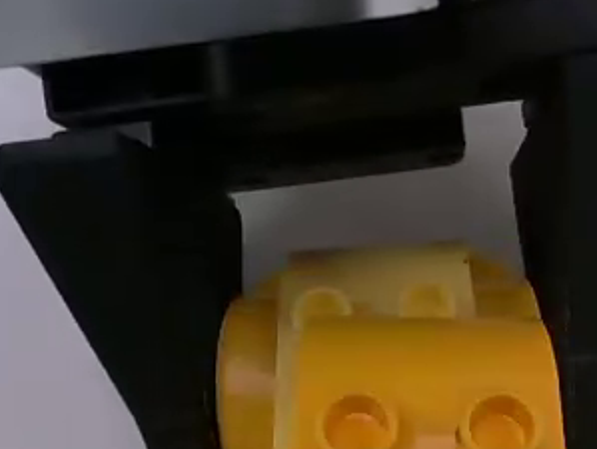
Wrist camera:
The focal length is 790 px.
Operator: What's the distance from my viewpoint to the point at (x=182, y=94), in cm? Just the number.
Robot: 11.5
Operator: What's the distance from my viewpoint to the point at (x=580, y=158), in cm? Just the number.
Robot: 10.7
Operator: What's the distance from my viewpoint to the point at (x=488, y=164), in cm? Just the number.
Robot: 19.5
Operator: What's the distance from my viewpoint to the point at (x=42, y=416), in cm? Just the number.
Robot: 17.4
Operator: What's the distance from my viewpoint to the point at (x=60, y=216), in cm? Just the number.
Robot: 11.7
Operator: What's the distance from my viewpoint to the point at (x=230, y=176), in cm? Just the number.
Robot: 13.6
